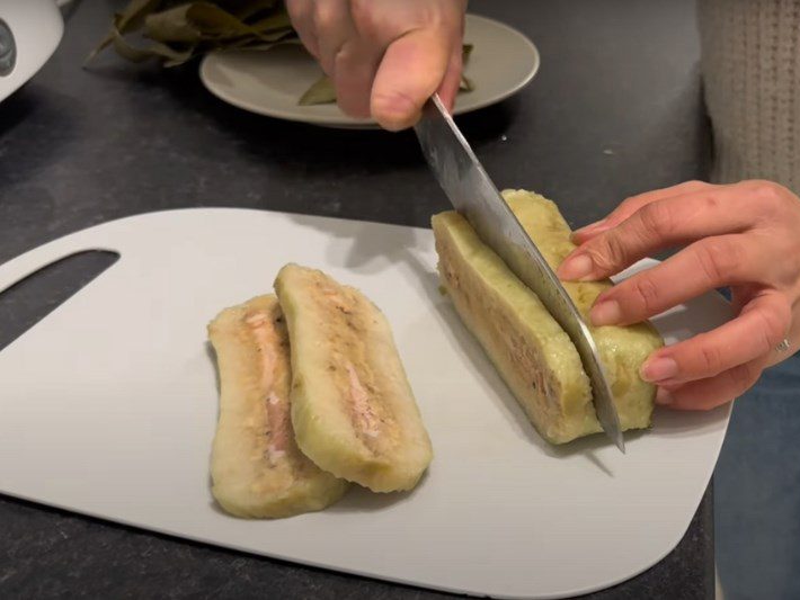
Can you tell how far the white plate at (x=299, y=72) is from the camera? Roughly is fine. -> 89 cm
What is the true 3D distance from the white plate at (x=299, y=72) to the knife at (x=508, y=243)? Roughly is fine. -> 31 cm
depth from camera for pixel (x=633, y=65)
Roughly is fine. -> 94 cm
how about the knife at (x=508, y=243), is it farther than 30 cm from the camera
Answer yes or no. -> yes
